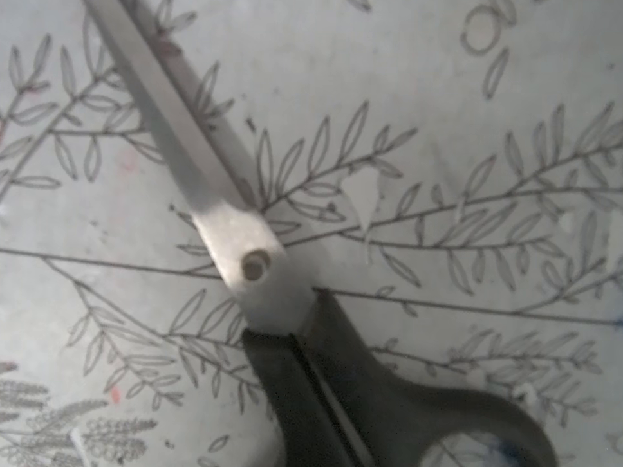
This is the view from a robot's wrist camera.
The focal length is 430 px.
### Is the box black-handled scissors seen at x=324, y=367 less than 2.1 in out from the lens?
nope

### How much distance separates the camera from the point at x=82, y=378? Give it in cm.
8.0 cm

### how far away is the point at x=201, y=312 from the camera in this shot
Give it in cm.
7.9 cm

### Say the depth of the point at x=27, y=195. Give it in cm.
7.1 cm

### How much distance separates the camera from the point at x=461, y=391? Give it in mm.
86 mm

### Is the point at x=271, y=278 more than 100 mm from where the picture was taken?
nope

